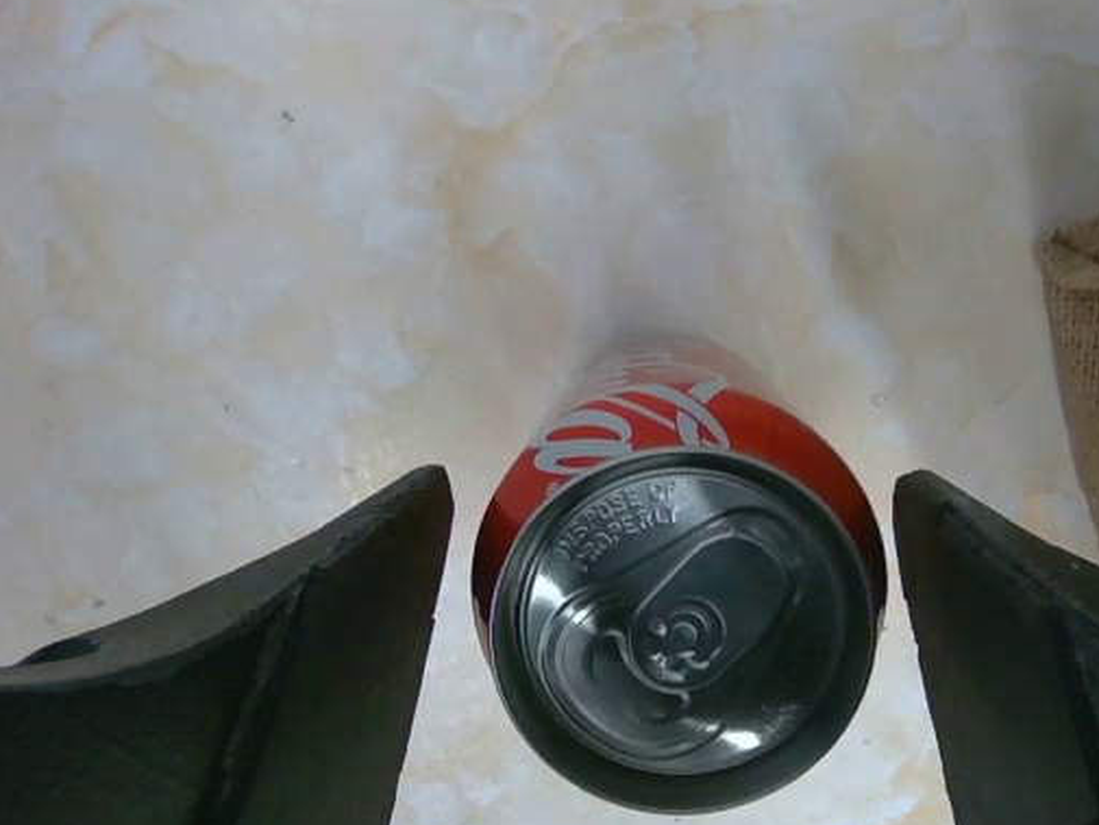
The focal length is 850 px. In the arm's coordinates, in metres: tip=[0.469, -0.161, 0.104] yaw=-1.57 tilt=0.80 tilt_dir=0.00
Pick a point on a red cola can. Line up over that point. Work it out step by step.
Red cola can: at (680, 558)
Where the gripper would land: (673, 494)
Gap right in the picture: about 0.002 m
Gap up in the picture: about -0.002 m
Picture right, in the arm's axes = (cos(yaw), sin(yaw)) = (cos(-1.57), sin(-1.57)) = (0.001, -1.000)
Picture up, in the arm's axes = (-sin(yaw), cos(yaw)) = (1.000, 0.001)
Move = gap right * picture right + gap up * picture up = 0.002 * (0.001, -1.000) + (-0.002) * (1.000, 0.001) = (-0.002, -0.002) m
Goal = tip + move = (0.469, -0.161) + (-0.002, -0.002) = (0.467, -0.163) m
Length of the move = sqrt((-0.002)^2 + (-0.002)^2) = 0.003 m
Lined up to begin with (within 0.02 m)? 0.003 < 0.02, so yes
